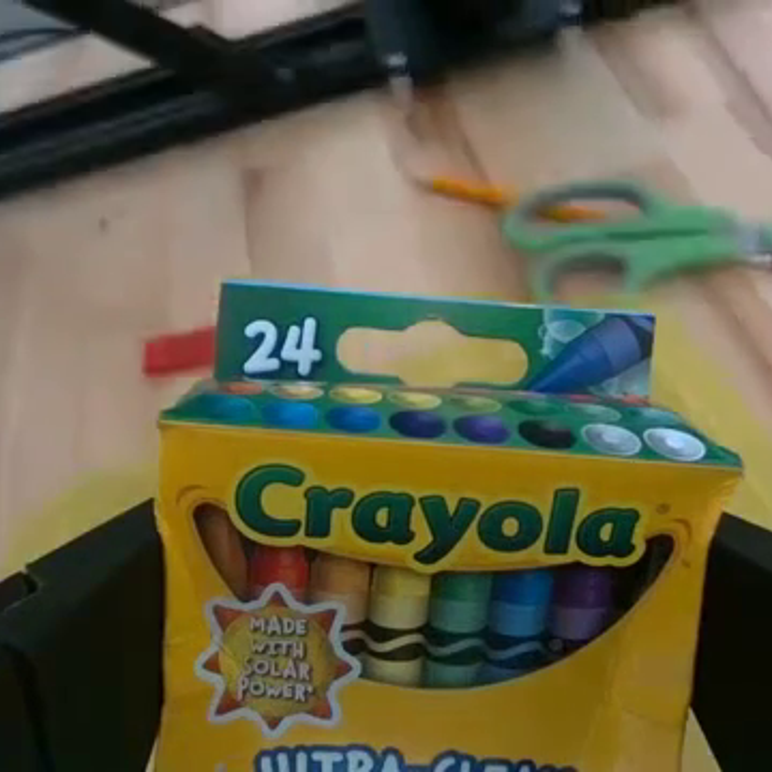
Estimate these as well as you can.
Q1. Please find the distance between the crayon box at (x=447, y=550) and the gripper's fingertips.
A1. 2.1 cm

